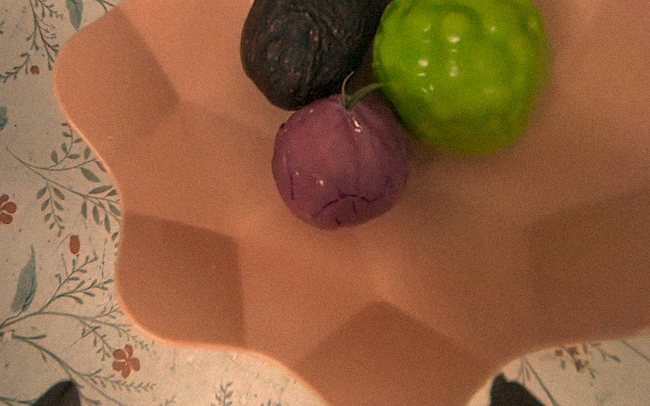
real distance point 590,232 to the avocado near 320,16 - 5.1 inches.
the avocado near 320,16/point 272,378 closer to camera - The avocado near 320,16.
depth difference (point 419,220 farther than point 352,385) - 1.7 inches.
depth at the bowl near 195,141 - 8.4 inches.
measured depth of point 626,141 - 7.3 inches.
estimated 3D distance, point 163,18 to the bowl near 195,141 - 2.2 inches.
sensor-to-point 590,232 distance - 7.3 inches.
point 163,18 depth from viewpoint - 8.1 inches.
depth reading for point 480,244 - 8.2 inches.
